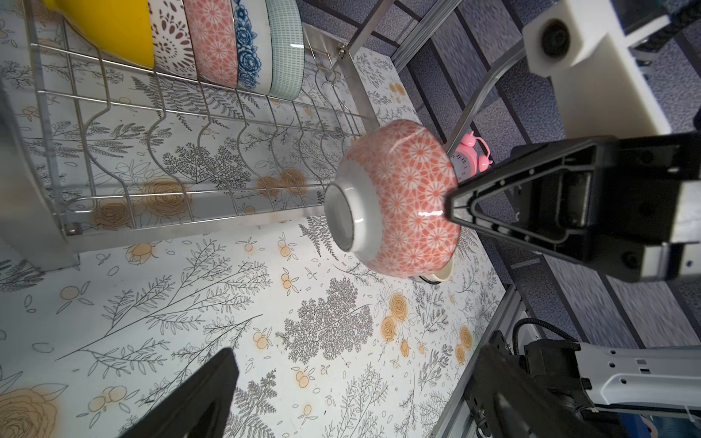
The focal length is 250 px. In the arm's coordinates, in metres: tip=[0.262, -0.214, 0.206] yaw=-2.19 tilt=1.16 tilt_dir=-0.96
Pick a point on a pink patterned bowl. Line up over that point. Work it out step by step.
Pink patterned bowl: at (388, 222)
Going straight down, the gripper lands at: (227, 374)
Gap right in the picture ≈ 0.028 m
Gap up in the picture ≈ 0.068 m
Picture right, in the arm's axes = (cos(yaw), sin(yaw)) = (cos(-2.19), sin(-2.19)) = (-0.580, -0.814)
Picture up, in the arm's axes = (-sin(yaw), cos(yaw)) = (0.814, -0.580)
Move = gap right * picture right + gap up * picture up = 0.028 * (-0.580, -0.814) + 0.068 * (0.814, -0.580) = (0.039, -0.062) m
New position = tip + move = (0.262, -0.214) + (0.039, -0.062) = (0.301, -0.276) m
Length of the move = sqrt(0.039^2 + (-0.062)^2) = 0.073 m
Already lined up (within 0.02 m)? 0.073 >= 0.02, so no
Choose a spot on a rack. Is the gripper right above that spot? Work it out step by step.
Rack: at (169, 178)
Going straight down, the gripper lands at: (227, 374)
Gap right in the picture ≈ -0.099 m
Gap up in the picture ≈ 0.158 m
Picture right, in the arm's axes = (cos(yaw), sin(yaw)) = (cos(-2.19), sin(-2.19)) = (-0.580, -0.814)
Picture up, in the arm's axes = (-sin(yaw), cos(yaw)) = (0.814, -0.580)
Move = gap right * picture right + gap up * picture up = -0.099 * (-0.580, -0.814) + 0.158 * (0.814, -0.580) = (0.186, -0.011) m
New position = tip + move = (0.262, -0.214) + (0.186, -0.011) = (0.448, -0.225) m
Length of the move = sqrt(0.186^2 + (-0.011)^2) = 0.186 m
Lined up (within 0.02 m)? 0.186 >= 0.02, so no
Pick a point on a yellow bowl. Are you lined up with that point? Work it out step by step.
Yellow bowl: at (113, 23)
Going straight down, the gripper lands at: (227, 374)
Gap right in the picture ≈ -0.159 m
Gap up in the picture ≈ 0.207 m
Picture right, in the arm's axes = (cos(yaw), sin(yaw)) = (cos(-2.19), sin(-2.19)) = (-0.580, -0.814)
Picture up, in the arm's axes = (-sin(yaw), cos(yaw)) = (0.814, -0.580)
Move = gap right * picture right + gap up * picture up = -0.159 * (-0.580, -0.814) + 0.207 * (0.814, -0.580) = (0.261, 0.009) m
New position = tip + move = (0.262, -0.214) + (0.261, 0.009) = (0.523, -0.205) m
Length of the move = sqrt(0.261^2 + 0.009^2) = 0.261 m
Lined up (within 0.02 m)? 0.261 >= 0.02, so no
